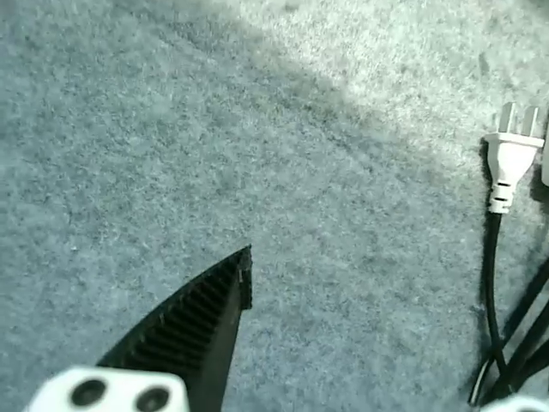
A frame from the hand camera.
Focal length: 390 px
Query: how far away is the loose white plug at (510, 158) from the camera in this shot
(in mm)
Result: approximately 182 mm
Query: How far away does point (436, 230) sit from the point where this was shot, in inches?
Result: approximately 7.5 in
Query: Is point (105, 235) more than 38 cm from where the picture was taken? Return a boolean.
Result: false
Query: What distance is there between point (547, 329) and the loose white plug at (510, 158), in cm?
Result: approximately 8.1 cm
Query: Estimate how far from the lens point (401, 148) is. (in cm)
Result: approximately 18.7 cm
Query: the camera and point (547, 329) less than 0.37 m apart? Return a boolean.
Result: true
